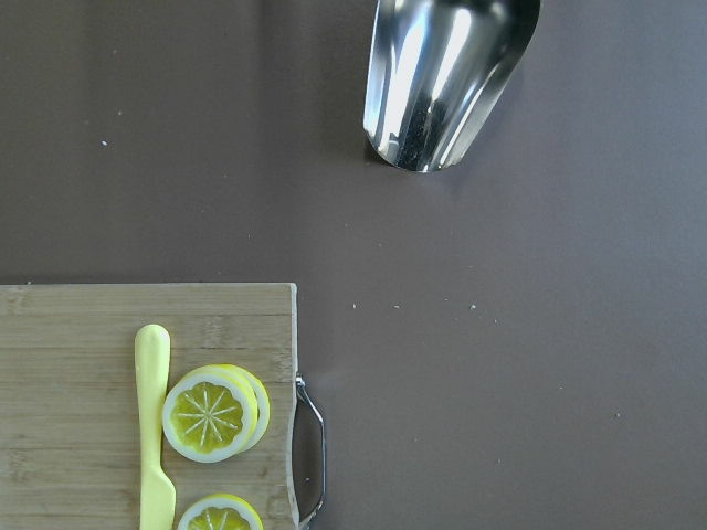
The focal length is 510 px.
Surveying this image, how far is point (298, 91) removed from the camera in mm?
354

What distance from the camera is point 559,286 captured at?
0.350m

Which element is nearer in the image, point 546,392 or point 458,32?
point 458,32

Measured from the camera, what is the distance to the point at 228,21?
0.355m

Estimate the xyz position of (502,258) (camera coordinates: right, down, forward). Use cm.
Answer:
(10.1, -0.3, 35.1)

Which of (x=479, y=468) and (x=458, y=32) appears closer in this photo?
(x=458, y=32)

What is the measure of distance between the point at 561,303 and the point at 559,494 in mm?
131

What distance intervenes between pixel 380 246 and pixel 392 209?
0.027 m

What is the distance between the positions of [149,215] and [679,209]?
0.365 meters

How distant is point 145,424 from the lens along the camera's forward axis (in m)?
0.330

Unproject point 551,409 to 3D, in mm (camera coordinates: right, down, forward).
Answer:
(135, 100, 351)

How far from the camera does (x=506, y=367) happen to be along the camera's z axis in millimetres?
351

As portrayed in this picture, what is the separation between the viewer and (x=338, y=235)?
0.353m

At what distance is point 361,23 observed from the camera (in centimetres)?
35.3

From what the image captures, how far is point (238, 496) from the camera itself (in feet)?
1.116

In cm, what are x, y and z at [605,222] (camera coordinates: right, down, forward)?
(17.2, -2.8, 35.0)

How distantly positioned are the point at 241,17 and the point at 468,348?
279mm

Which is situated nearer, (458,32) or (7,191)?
(458,32)

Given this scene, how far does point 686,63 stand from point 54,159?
0.442 meters

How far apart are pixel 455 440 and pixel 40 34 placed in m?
0.406

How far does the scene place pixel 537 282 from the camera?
1.151 feet
